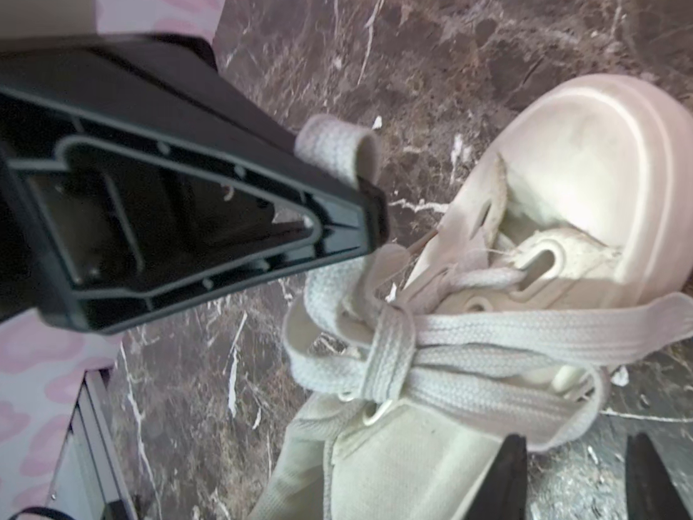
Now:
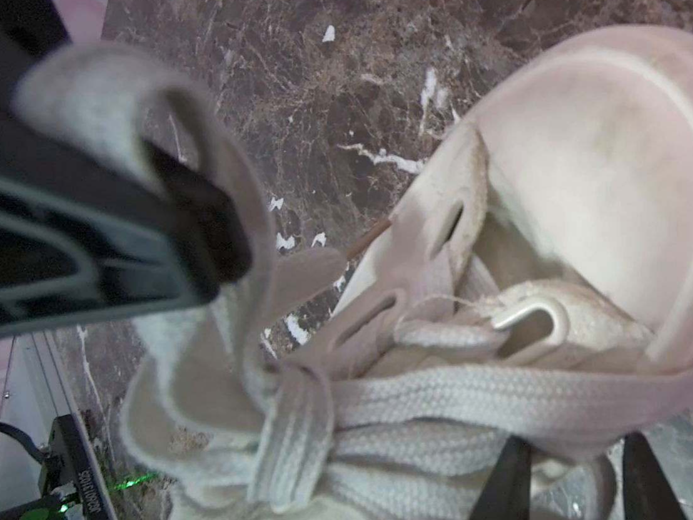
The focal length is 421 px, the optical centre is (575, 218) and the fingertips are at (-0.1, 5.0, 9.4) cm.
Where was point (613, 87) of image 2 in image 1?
[580, 107]
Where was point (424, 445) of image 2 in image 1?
[477, 360]
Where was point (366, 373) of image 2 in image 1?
[434, 311]
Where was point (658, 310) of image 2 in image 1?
[620, 237]
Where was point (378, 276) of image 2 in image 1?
[431, 263]
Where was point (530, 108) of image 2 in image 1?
[530, 130]
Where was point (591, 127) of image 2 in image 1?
[568, 132]
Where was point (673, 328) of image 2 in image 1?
[632, 249]
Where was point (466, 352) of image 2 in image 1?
[499, 286]
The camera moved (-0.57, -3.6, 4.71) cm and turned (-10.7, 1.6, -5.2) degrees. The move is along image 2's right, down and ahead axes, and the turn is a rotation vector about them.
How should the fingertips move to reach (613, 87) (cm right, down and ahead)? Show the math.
Same point in image 1: (580, 107)
Lens distortion: small
With the camera's turn undone = (580, 107) rotated by (10.7, -1.6, 5.2) degrees = (583, 18)
Parallax in y = 18 − 87 = -69 px
Pixels from centre = 18 − 218 = -200 px
Depth = (focal length × move down − pixels from centre × move ahead) ÷ parallax = (421 × (-3.6) − (-200) × 4.71) ÷ (-69) = (-1515.6 − (-942)) ÷ (-69) = -573.6 ÷ (-69) = 8.3 cm
Right of the camera ≈ 0.8 cm
Down from the camera ≈ -2.4 cm
Offset = (right, down, depth) − fingertips = (0.8, -2.4, 8.3) − (-0.1, 5.0, 9.4) = (0.9, -7.4, -1.1) cm
Between the fingers? no
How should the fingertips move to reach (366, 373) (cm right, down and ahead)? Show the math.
Same point in image 1: (434, 311)
Lens distortion: small
With the camera's turn undone = (434, 311) rotated by (10.7, -1.6, 5.2) degrees = (420, 218)
Parallax in y = 218 − 373 = -155 px
Pixels from centre = 218 − 218 = 0 px
Depth = (focal length × move down − pixels from centre × move ahead) ÷ parallax = (421 × (-3.6) − 0 × 4.71) ÷ (-155) = (-1515.6 − 0) ÷ (-155) = -1515.6 ÷ (-155) = 9.8 cm
Right of the camera ≈ -4.9 cm
Down from the camera ≈ 3.4 cm
Offset = (right, down, depth) − fingertips = (-4.9, 3.4, 9.8) − (-0.1, 5.0, 9.4) = (-4.8, -1.6, 0.4) cm
Between the fingers? maybe
